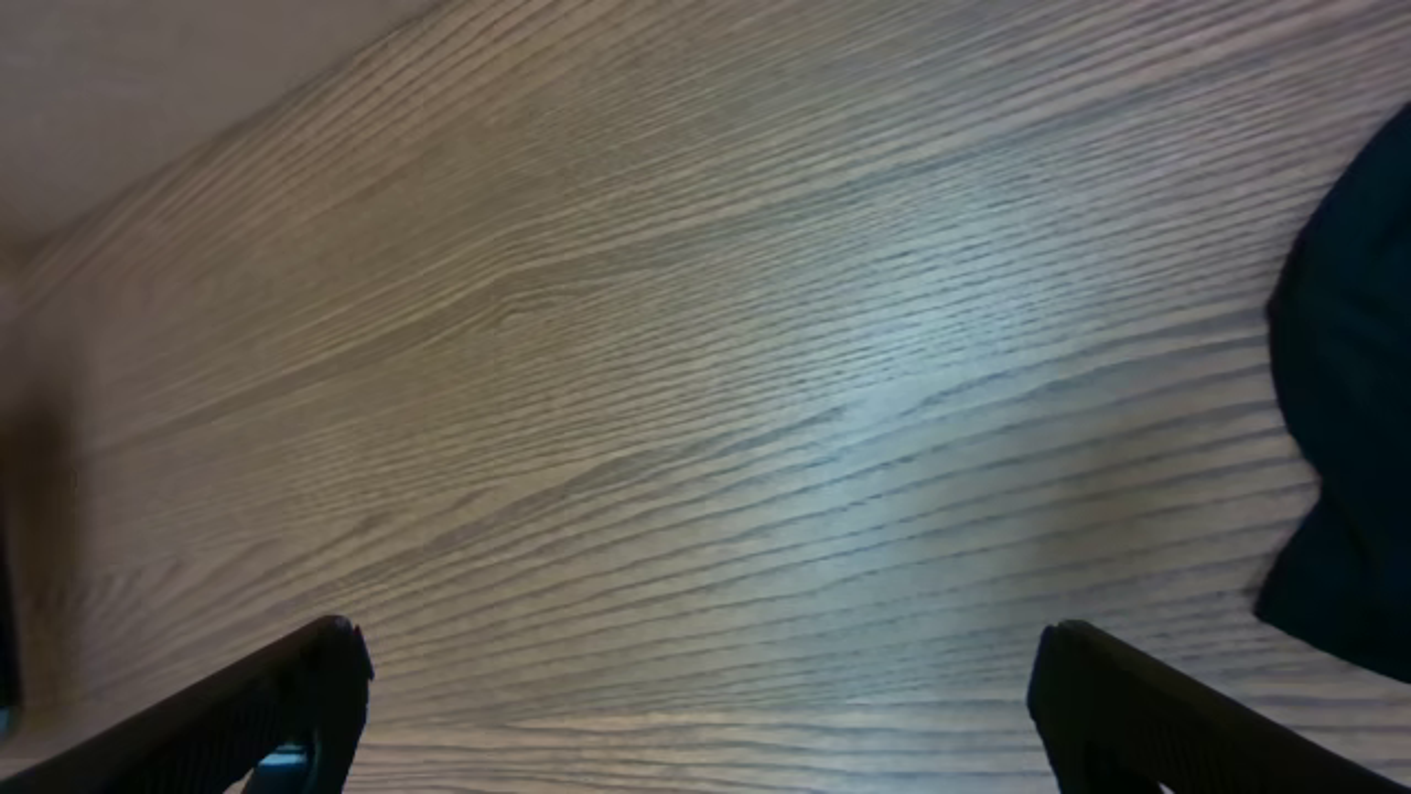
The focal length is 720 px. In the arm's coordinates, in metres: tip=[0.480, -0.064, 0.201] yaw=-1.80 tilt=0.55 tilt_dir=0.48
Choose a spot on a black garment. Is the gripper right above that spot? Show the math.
Black garment: pixel (1334, 596)
Going straight down, the gripper lands at: (894, 473)
Gap right in the picture ≈ 0.141 m
Gap up in the picture ≈ -0.032 m
Picture right, in the arm's axes = (cos(yaw), sin(yaw)) = (cos(-1.80), sin(-1.80)) = (-0.227, -0.974)
Picture up, in the arm's axes = (-sin(yaw), cos(yaw)) = (0.974, -0.227)
Move = gap right × picture right + gap up × picture up = 0.141 × (-0.227, -0.974) + (-0.032) × (0.974, -0.227) = (-0.063, -0.130) m
Target = tip + move = (0.480, -0.064) + (-0.063, -0.130) = (0.417, -0.194) m
Distance to move = √((-0.063)² + (-0.130)²) = 0.144 m
Lined up (within 0.02 m)? 0.144 ≥ 0.02, so no
